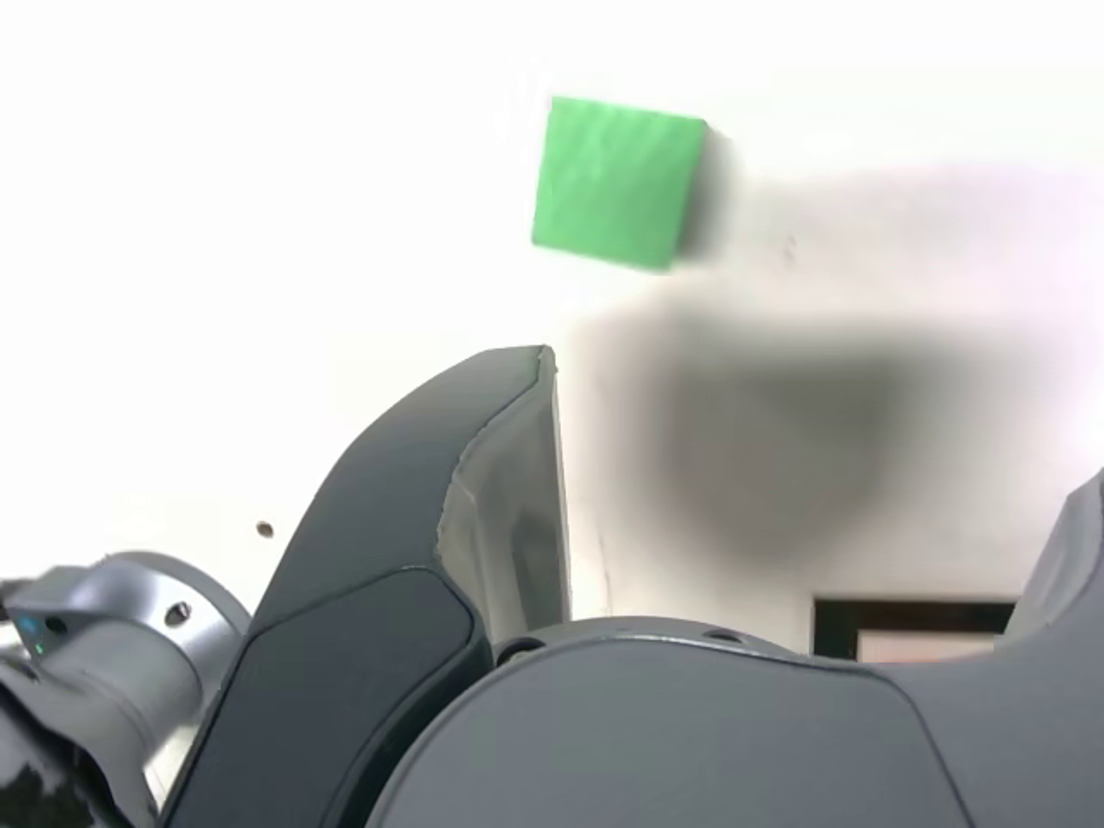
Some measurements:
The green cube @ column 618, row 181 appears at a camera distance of 17 centimetres.
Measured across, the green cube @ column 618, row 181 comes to 4 centimetres.
